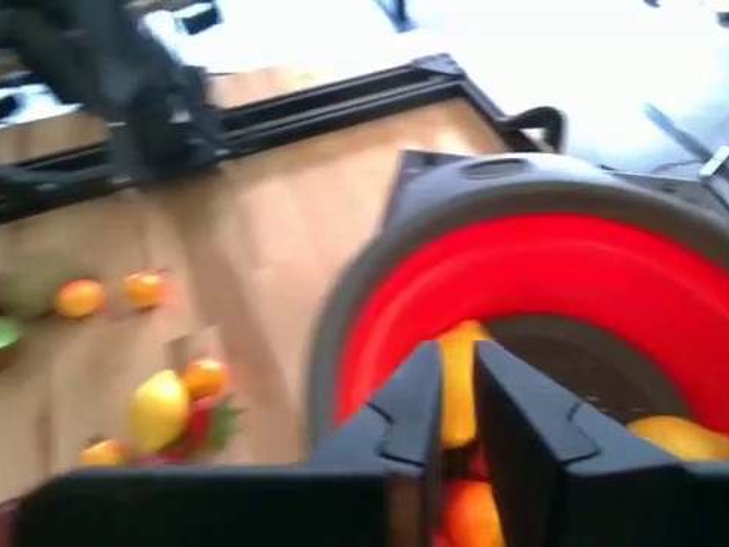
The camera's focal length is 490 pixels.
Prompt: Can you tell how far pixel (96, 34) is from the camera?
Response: About 33 centimeters

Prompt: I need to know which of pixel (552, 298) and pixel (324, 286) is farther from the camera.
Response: Pixel (324, 286)

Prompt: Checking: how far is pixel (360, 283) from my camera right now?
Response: About 20 centimeters

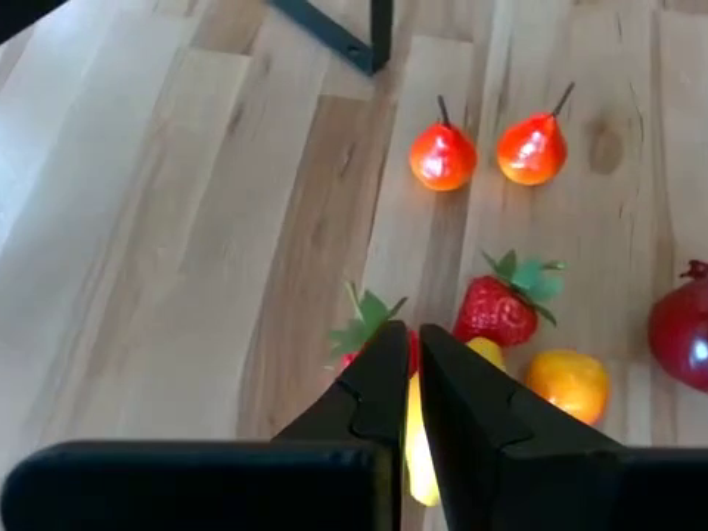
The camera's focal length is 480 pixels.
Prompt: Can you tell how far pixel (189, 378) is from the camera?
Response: About 21 centimeters

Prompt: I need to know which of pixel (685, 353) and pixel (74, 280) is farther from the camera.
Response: Pixel (74, 280)

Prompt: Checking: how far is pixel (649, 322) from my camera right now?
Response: About 20 centimeters

